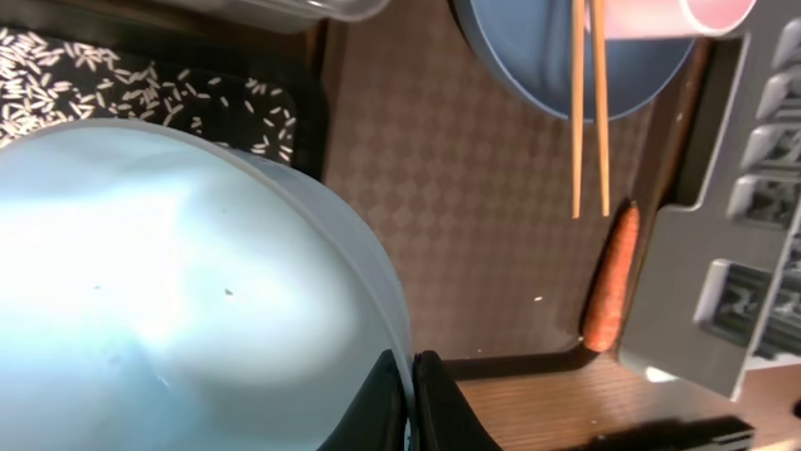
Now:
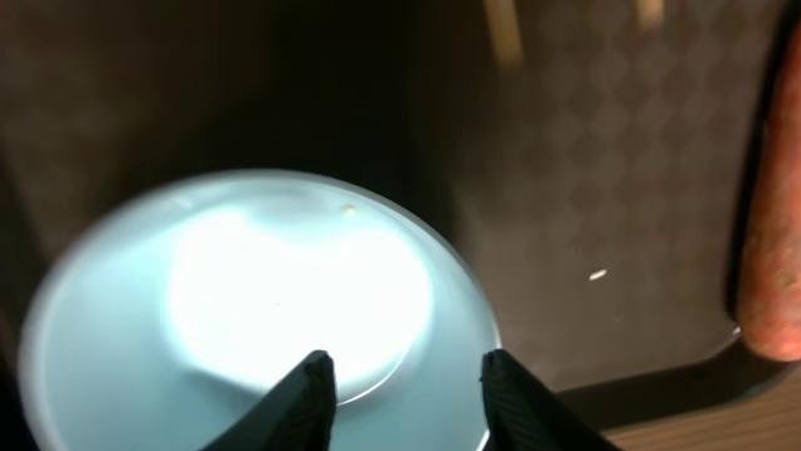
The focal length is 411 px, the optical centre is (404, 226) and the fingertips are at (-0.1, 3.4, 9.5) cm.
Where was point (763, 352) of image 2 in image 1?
[590, 346]
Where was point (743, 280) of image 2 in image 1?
[588, 313]
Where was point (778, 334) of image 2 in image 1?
[598, 337]
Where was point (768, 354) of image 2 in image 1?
[592, 347]
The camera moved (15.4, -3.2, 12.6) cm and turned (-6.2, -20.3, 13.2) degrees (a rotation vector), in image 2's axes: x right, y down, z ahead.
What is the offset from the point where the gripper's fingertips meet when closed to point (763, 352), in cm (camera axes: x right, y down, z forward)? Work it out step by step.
Match in image 1: (590, 346)
Lens distortion: small
With the camera's turn undone = (590, 346) rotated by (6.2, 20.3, -13.2) degrees = (827, 250)
Disparity in y = 250 - 352 = -102 px
Pixels from centre = 250 - 226 = 24 px
Depth = (focal length · move down - pixels from centre · move ahead) / disparity = (411 · (-3.2) - 24 · 12.6) / (-102) = (-1315.2 - 302.4) / (-102) = -1617.6 / (-102) = 15.9 cm
Right of the camera ≈ 14.1 cm
Down from the camera ≈ 4.9 cm
From the fingertips = (right, down, depth) - fingertips = (14.1, 4.9, 15.9) - (-0.1, 3.4, 9.5) = (14.2, 1.5, 6.4) cm
Between the fingers? no
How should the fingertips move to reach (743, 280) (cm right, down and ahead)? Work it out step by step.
Match in image 1: (588, 313)
Lens distortion: small
With the camera's turn undone = (588, 313) rotated by (6.2, 20.3, -13.2) degrees = (817, 210)
Disparity in x = 817 - 743 = 74 px
Pixels from centre = 817 - 404 = 413 px
Depth = (focal length · move right - pixels from centre · move ahead) / disparity = (411 · 15.4 - 413 · 12.6) / 74 = (6329.4 - 5203.8) / 74 = 1125.6 / 74 = 15.2 cm
Right of the camera ≈ 12.7 cm
Down from the camera ≈ 2.0 cm
From the fingertips = (right, down, depth) - fingertips = (12.7, 2.0, 15.2) - (-0.1, 3.4, 9.5) = (12.8, -1.4, 5.7) cm
Between the fingers? no
